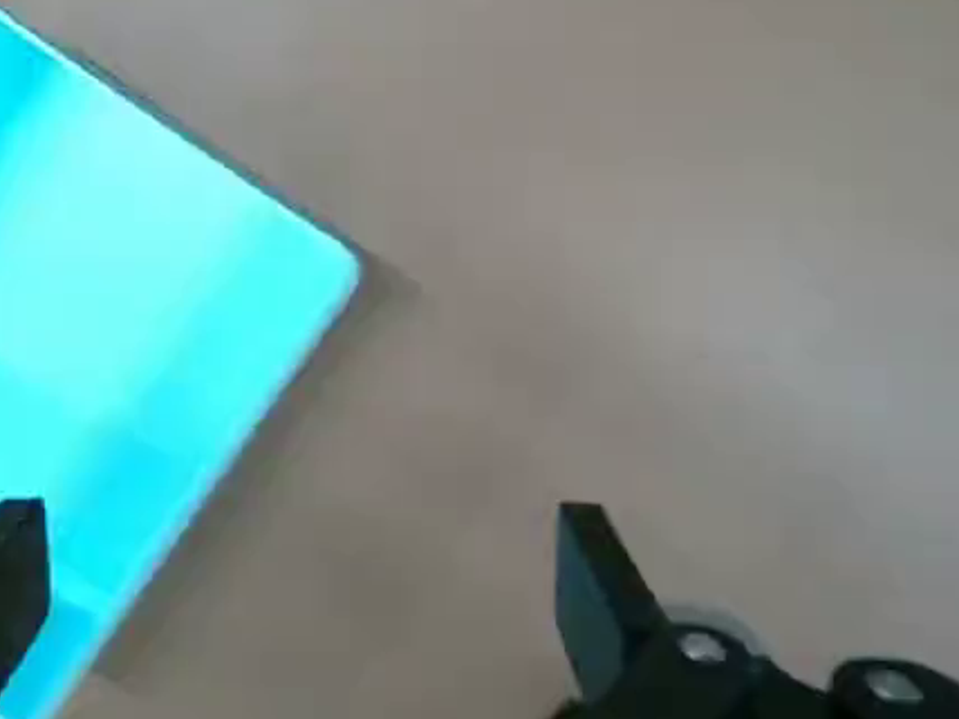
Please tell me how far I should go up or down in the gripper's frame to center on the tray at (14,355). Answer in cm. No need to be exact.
The up/down offset of the tray at (14,355) from the tool axis, in the tool frame, is 7 cm down.
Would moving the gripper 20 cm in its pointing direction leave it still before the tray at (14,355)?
yep
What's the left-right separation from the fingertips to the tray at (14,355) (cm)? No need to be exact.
Seen from the wrist camera, the tray at (14,355) is offset from the fingertips by 21 cm to the left.
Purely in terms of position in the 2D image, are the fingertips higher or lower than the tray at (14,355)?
The fingertips are lower in the 2D image.
